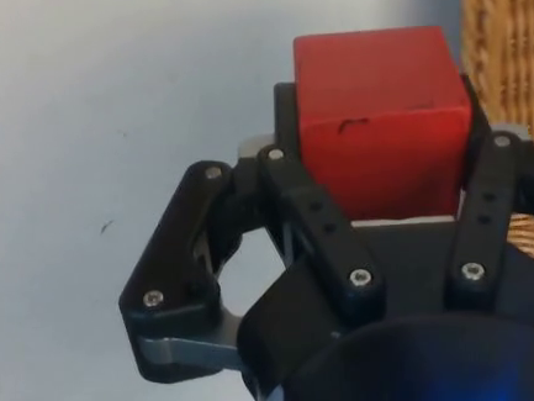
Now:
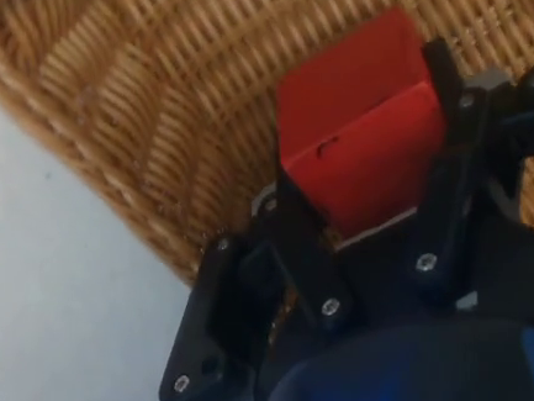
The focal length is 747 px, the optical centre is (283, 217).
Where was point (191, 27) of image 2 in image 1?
out of view
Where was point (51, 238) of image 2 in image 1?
out of view
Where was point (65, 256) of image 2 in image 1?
[297, 20]
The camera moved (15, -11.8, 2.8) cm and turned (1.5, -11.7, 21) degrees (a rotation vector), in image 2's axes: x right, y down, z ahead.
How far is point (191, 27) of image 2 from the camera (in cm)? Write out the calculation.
Match in image 1: out of view, so can't triangulate
Depth: about 27.6 cm
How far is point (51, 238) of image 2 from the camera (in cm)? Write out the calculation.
Match in image 1: out of view, so can't triangulate
Depth: about 34.5 cm
